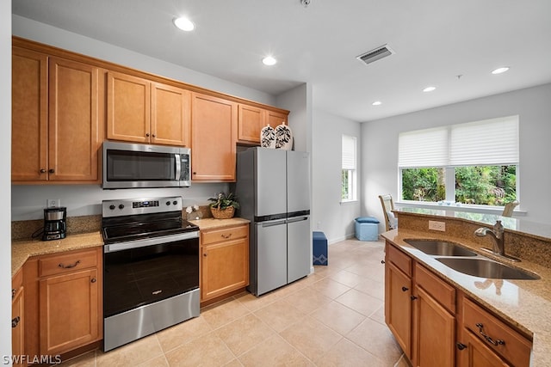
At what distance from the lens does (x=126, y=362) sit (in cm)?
176

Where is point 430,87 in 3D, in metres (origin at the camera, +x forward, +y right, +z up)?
(3.51, 2.42, 1.50)

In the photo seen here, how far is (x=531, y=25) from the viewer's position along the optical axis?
2.06 meters

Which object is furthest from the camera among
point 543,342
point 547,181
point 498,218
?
point 547,181

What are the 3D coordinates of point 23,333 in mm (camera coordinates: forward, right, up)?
(1517, -1695, -1008)

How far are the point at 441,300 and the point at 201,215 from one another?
100 inches

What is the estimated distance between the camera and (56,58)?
1.88 meters

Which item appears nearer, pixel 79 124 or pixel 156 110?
pixel 79 124

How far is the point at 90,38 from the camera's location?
2236mm

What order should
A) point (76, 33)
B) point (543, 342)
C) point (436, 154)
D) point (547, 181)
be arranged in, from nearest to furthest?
point (543, 342), point (76, 33), point (547, 181), point (436, 154)

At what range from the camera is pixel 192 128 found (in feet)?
8.54

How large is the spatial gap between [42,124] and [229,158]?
5.56ft

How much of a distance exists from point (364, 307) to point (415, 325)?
3.51 ft

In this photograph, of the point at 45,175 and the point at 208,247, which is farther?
the point at 208,247

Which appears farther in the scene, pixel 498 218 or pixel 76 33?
pixel 76 33

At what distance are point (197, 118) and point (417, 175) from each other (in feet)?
15.1

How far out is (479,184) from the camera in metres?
4.11

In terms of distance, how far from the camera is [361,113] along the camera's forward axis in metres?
4.95

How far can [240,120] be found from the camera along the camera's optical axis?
3.00 meters

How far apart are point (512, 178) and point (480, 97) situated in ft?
4.85

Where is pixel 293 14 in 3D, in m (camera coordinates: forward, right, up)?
(1.91, 0.15, 1.44)

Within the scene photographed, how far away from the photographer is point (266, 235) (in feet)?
9.12

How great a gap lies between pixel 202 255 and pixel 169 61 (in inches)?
91.0
